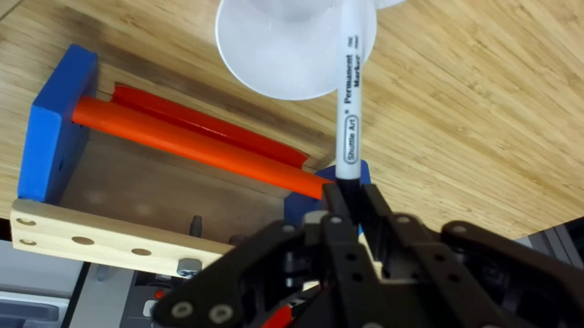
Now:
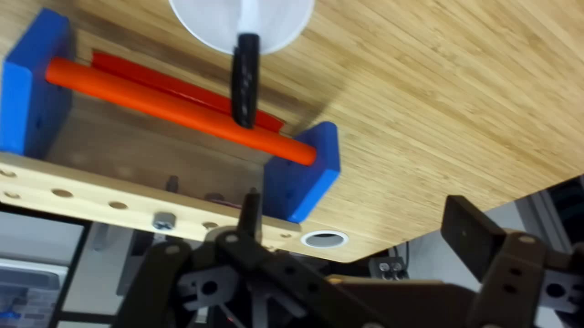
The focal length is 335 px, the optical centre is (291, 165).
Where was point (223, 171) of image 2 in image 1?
[243, 206]
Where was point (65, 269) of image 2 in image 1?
[66, 301]
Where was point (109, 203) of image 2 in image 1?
[132, 250]
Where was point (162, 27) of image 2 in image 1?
[191, 63]
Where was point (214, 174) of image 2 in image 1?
[234, 209]
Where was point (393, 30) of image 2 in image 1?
[430, 68]
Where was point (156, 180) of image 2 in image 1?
[175, 218]
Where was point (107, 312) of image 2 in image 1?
out of view
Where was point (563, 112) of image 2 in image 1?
out of view
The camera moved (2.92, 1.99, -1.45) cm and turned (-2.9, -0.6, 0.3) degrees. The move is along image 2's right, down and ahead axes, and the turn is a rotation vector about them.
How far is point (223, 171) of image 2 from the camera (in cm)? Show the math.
Match in image 1: (243, 206)
Lens distortion: small
With the camera's turn undone = (243, 206) rotated by (2.9, 0.6, -0.3) degrees = (247, 189)
Disparity in x = 247 - 223 = 24 px
Pixels from centre = 247 - 291 = -44 px
Depth = (focal length * move right - pixels from centre * move ahead) / disparity = (335 * 2.92 - (-44) * (-1.45)) / 24 = (978.2 - 63.8) / 24 = 914.4 / 24 = 38.1 cm
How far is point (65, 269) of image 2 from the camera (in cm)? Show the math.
Match in image 1: (66, 301)
Lens distortion: small
With the camera's turn undone = (66, 301) rotated by (2.9, 0.6, -0.3) degrees = (76, 282)
Disparity in y = 282 - 269 = 13 px
Pixels from centre = 282 - 165 = 117 px
Depth = (focal length * move down - pixels from centre * move ahead) / disparity = (335 * 1.99 - 117 * (-1.45)) / 13 = (666.65 - (-169.65)) / 13 = 836.3 / 13 = 64.3 cm
